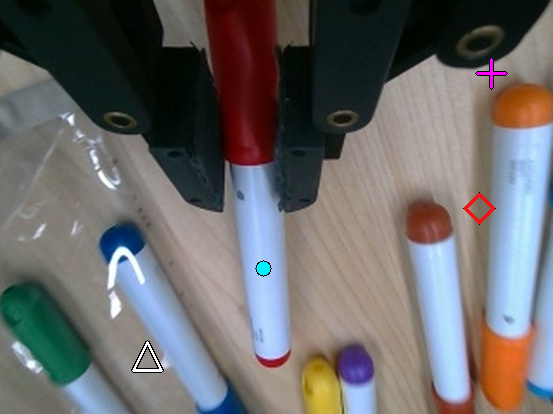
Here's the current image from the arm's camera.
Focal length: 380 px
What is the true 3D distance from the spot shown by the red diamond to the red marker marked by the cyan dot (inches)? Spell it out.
three inches
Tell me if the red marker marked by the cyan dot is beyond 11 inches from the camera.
no
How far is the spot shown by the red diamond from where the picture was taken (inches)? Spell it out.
five inches
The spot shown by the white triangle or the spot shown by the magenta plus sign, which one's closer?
the spot shown by the magenta plus sign
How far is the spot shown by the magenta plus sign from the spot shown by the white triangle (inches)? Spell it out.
seven inches
